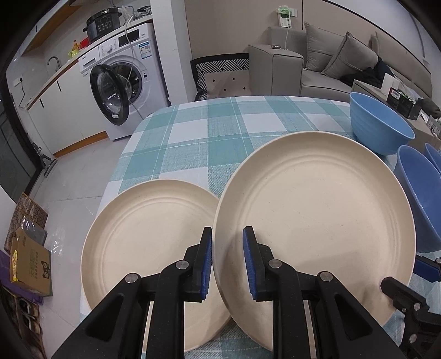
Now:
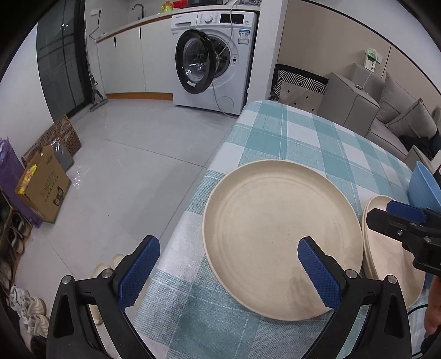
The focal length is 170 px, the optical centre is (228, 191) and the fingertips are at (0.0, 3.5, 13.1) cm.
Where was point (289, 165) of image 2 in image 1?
[140, 187]
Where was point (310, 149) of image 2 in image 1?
[193, 145]
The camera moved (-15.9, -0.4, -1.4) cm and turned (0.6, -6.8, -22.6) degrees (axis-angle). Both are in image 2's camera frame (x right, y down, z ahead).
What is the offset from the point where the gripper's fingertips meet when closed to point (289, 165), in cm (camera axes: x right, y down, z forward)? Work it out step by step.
In image 1: (140, 187)
Lens distortion: large, but it mostly cancels out here
Without the rotation = (140, 187) rotated by (-0.6, 6.8, 22.6) degrees = (171, 161)
Disparity in x = 171 − 289 = -118 px
Pixels from centre = 171 − 228 = -57 px
Depth = (focal length × move right − pixels from centre × move ahead) ÷ disparity = (170 × (-15.9) − (-57) × (-1.4)) ÷ (-118) = (-2703 − 79.8) ÷ (-118) = -2782.8 ÷ (-118) = 23.6 cm
Right of the camera ≈ 9.0 cm
Down from the camera ≈ -3.8 cm
From the fingertips = (right, down, depth) − fingertips = (9.0, -3.8, 23.6) − (0.0, 3.5, 13.1) = (9.0, -7.3, 10.5) cm
Between the fingers? no
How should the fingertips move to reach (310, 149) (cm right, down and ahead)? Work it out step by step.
In image 1: (193, 145)
Lens distortion: too large to triangulate
Estimated depth ≈ 30.5 cm
Right of the camera ≈ 16.6 cm
Down from the camera ≈ -8.5 cm
From the fingertips = (right, down, depth) − fingertips = (16.6, -8.5, 30.5) − (0.0, 3.5, 13.1) = (16.6, -12.0, 17.4) cm
Between the fingers? no
